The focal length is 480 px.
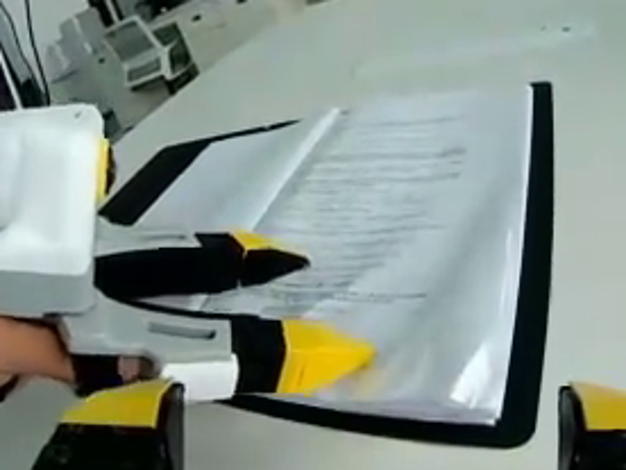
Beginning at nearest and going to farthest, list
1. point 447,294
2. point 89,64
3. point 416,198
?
point 447,294
point 416,198
point 89,64

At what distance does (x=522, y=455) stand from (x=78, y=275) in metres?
0.174

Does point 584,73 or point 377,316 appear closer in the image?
point 377,316

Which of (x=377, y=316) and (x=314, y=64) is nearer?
(x=377, y=316)

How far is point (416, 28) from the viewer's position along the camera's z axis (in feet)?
2.083

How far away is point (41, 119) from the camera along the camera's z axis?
146 millimetres

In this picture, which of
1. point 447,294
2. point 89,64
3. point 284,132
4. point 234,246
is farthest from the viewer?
point 89,64

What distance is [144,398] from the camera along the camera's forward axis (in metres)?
0.137

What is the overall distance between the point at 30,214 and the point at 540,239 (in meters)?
0.236

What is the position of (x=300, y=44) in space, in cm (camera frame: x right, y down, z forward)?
(-2.6, -33.8, 80.7)

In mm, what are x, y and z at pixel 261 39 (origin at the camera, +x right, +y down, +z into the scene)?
(-118, -422, 980)

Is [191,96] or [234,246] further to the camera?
[191,96]

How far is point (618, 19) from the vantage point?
16.43 inches

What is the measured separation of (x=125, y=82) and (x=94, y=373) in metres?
3.526

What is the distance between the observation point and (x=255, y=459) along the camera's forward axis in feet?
0.676

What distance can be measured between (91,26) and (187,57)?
1048 millimetres

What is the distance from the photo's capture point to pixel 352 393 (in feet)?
0.663

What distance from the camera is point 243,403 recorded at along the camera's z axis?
0.772ft

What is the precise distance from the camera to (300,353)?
0.639 ft

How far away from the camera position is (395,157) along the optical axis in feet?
1.129

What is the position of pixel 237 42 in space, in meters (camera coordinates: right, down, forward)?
(-0.465, -1.121, 2.635)

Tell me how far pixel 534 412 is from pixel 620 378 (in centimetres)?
3.9

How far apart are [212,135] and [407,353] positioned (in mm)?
456
